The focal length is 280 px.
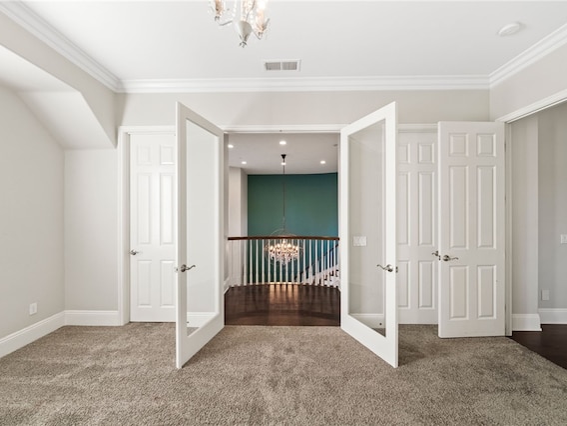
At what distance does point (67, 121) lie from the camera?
120 inches

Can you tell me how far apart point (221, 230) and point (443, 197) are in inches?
100

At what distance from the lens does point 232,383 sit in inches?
87.3

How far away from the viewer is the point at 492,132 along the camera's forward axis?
3110 millimetres

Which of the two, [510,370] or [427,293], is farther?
[427,293]

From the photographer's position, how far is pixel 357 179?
317 centimetres

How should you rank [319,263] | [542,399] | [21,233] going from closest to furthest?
[542,399] → [21,233] → [319,263]

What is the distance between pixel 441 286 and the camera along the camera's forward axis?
121 inches

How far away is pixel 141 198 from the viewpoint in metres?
3.46

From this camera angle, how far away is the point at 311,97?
3.39m

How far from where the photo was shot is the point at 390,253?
2.59m

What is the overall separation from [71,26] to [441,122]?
145 inches

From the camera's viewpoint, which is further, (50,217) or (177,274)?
(50,217)

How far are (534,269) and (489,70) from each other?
236cm

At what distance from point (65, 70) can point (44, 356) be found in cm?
276

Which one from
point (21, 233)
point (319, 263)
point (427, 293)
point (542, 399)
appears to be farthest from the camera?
point (319, 263)

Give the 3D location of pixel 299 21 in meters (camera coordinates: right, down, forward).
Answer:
(0.13, -1.57, 2.27)

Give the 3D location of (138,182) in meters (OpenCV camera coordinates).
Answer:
(-1.83, -0.38, 3.46)

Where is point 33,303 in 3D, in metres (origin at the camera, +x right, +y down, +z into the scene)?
(-2.70, 0.98, 2.96)

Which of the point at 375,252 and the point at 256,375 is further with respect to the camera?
the point at 375,252

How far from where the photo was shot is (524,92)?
290cm

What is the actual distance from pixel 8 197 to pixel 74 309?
59.7 inches

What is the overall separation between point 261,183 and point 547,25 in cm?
792
